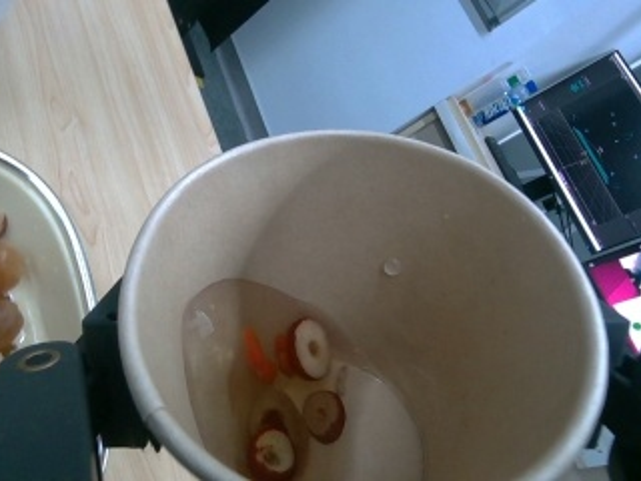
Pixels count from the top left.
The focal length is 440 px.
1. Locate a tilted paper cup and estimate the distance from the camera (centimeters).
(363, 301), 12.9 cm
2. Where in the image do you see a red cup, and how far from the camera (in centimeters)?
No red cup in view.
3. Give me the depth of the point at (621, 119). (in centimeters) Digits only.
152.4
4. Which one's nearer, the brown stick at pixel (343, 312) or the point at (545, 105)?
Brown stick not visible.
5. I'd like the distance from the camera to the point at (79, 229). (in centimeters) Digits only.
30.5
